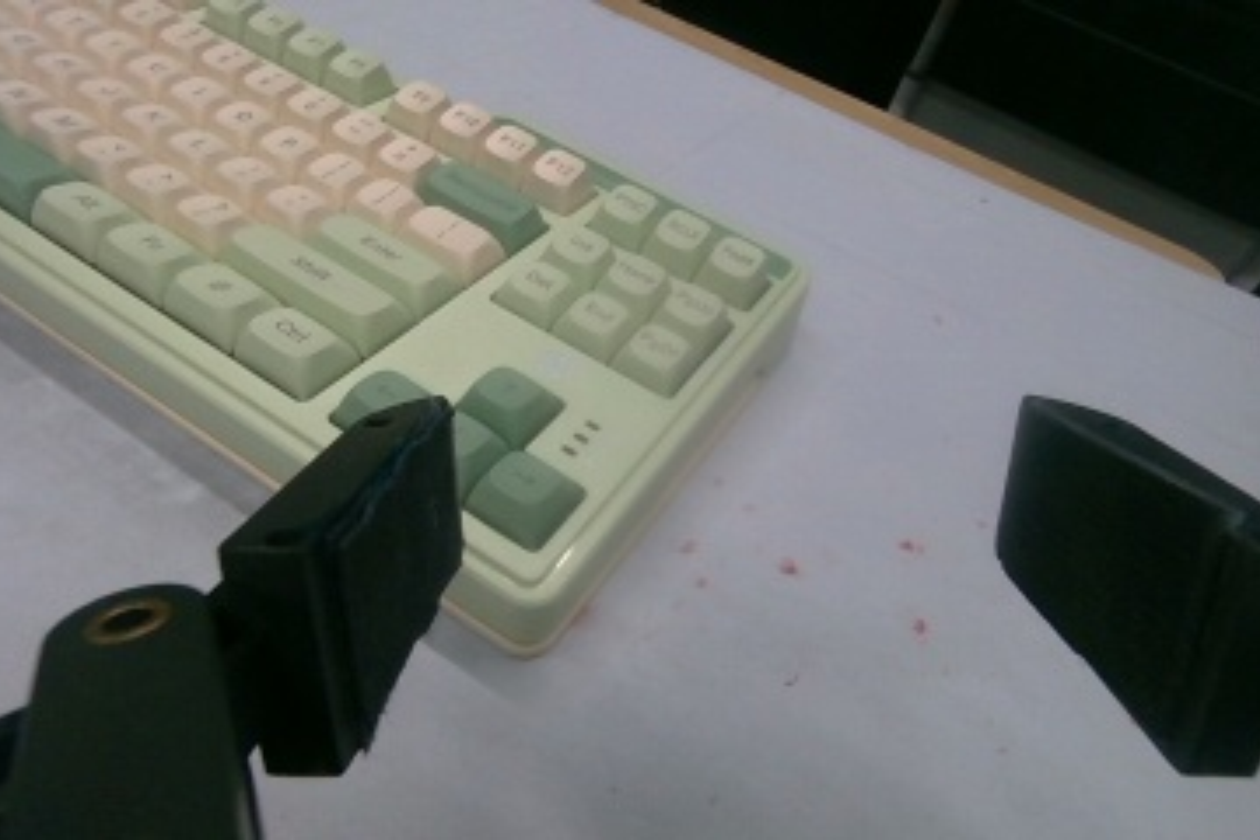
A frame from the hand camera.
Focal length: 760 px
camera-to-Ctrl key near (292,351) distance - 0.172 m
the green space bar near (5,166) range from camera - 0.192 m
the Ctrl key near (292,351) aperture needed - 0.023 m
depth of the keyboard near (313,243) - 0.203 m
